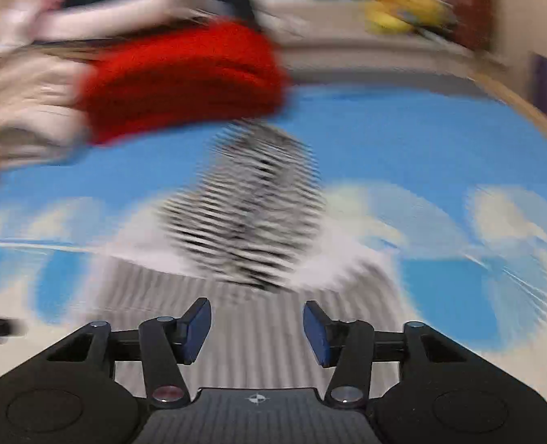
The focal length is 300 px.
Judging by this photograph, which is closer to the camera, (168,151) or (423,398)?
(423,398)

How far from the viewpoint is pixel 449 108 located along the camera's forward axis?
29.53 inches

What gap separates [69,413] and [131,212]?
53.1 cm

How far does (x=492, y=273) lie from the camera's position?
1.109 feet

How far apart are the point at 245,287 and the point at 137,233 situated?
0.229 m

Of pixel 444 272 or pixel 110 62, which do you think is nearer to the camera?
pixel 444 272

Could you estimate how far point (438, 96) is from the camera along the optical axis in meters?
0.824

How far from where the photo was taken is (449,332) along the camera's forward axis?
0.951ft

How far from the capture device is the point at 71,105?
716 millimetres

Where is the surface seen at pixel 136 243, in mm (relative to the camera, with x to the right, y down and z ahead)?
(-219, 34, 451)

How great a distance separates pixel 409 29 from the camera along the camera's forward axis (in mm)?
969

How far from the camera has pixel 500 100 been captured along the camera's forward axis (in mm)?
809

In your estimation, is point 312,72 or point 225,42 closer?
point 225,42

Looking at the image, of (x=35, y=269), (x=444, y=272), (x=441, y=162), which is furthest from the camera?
(x=441, y=162)

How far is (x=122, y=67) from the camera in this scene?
0.617 m

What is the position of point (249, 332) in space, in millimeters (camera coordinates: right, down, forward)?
(-26, 123, 319)

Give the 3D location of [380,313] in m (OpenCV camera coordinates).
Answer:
(0.124, 0.104, 0.323)

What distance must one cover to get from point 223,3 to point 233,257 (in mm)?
753

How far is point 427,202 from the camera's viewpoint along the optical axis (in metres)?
0.460

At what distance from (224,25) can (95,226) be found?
643mm

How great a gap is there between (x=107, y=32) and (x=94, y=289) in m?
0.726

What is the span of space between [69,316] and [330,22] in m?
1.411

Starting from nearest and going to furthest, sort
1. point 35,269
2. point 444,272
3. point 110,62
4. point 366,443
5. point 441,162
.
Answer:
point 366,443 → point 444,272 → point 35,269 → point 441,162 → point 110,62
